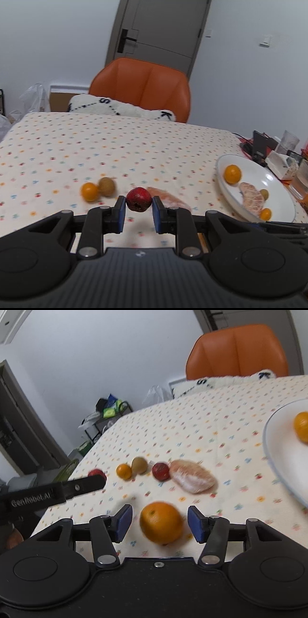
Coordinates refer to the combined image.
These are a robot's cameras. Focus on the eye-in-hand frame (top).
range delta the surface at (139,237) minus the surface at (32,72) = -100.1 centimeters
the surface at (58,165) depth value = 25.5 centimeters
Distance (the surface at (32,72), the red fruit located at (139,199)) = 169.9 centimeters
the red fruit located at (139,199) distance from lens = 14.9 centimeters
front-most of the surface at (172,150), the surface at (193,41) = the surface at (172,150)
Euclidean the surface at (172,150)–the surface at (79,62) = 142.5 centimeters
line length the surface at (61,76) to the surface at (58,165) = 147.1 centimeters
